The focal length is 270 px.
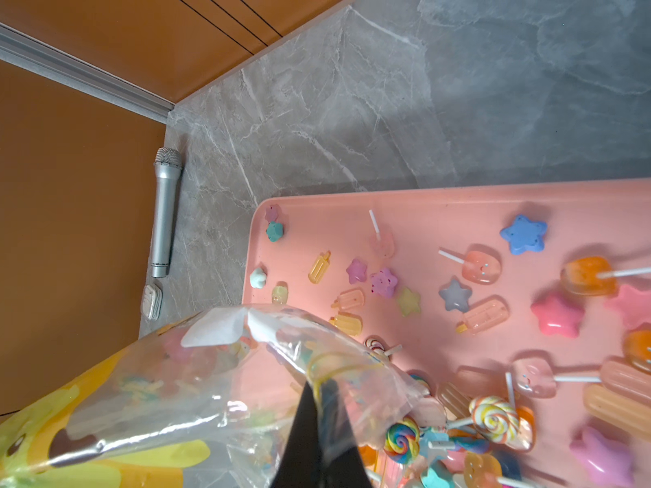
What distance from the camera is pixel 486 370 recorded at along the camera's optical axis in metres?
0.186

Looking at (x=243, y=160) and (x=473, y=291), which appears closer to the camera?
(x=473, y=291)

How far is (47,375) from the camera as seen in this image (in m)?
0.538

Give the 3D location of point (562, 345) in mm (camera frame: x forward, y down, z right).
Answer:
(163, 55, 138)

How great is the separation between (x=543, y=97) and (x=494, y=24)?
0.070 metres

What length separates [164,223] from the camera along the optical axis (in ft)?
1.705

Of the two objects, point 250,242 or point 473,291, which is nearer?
point 473,291

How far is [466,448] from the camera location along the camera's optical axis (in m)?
0.178

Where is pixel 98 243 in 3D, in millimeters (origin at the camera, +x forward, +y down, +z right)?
(578, -1, -488)

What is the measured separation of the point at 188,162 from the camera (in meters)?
0.527

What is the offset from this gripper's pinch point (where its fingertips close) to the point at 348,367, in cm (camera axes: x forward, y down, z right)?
(-0.7, -1.1, 0.8)

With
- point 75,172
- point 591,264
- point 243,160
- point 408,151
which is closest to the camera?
point 591,264

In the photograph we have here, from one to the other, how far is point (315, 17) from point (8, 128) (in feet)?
1.886

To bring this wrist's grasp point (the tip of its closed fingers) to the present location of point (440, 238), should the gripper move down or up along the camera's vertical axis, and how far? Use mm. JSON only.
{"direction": "up", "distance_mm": 53}

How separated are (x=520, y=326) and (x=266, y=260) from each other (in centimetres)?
26.1

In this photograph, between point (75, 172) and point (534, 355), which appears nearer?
point (534, 355)

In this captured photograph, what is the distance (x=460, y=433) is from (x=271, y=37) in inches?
19.74

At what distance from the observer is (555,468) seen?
16.2cm

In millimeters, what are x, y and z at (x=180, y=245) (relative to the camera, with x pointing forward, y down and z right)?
(515, 2, -275)

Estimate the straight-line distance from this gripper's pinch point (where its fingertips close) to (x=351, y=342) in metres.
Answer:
0.019

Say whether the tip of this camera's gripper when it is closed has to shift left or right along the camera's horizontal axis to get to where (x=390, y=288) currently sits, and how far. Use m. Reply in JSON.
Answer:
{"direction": "right", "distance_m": 0.054}

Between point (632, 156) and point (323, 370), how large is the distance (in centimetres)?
20.2

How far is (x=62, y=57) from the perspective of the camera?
1.642 ft

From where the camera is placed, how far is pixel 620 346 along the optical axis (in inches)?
5.84

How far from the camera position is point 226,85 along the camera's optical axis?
18.14 inches

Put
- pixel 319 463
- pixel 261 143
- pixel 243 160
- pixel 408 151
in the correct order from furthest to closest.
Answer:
pixel 243 160 → pixel 261 143 → pixel 408 151 → pixel 319 463

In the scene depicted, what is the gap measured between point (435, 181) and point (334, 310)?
144mm
